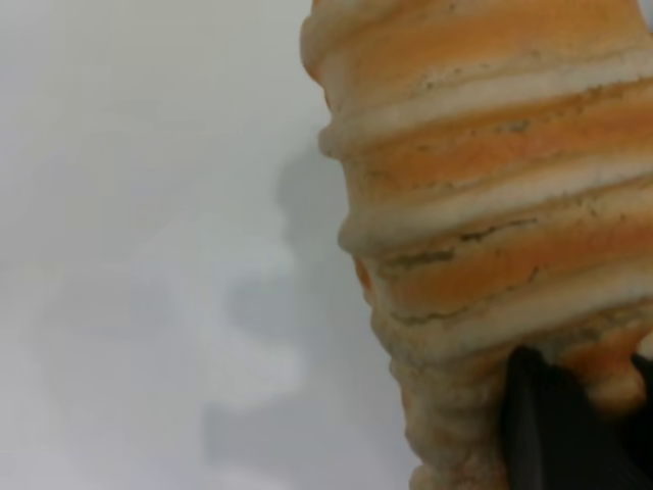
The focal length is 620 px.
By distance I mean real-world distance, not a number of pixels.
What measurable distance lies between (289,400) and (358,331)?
0.157ft

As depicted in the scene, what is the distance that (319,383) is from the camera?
307 mm

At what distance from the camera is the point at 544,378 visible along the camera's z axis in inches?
4.37

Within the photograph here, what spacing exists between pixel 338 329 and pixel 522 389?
0.199m

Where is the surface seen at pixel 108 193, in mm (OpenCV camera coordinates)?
(-112, -30, 315)

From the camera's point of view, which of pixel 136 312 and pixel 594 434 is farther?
pixel 136 312

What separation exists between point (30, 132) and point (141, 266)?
0.089 meters

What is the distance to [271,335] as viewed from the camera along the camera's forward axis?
12.18 inches

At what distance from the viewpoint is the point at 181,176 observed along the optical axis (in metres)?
0.317

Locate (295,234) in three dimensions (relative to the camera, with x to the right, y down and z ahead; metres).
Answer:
(-0.019, -0.009, 0.315)

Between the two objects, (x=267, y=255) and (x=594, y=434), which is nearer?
(x=594, y=434)

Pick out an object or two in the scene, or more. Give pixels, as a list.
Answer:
- striped bread (490, 204)

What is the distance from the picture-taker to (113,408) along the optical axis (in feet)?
0.990

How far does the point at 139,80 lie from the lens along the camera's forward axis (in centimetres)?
32.3

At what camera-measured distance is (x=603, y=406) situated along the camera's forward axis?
10.5 centimetres

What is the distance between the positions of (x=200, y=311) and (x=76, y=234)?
0.072 m

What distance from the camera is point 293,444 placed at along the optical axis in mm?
303
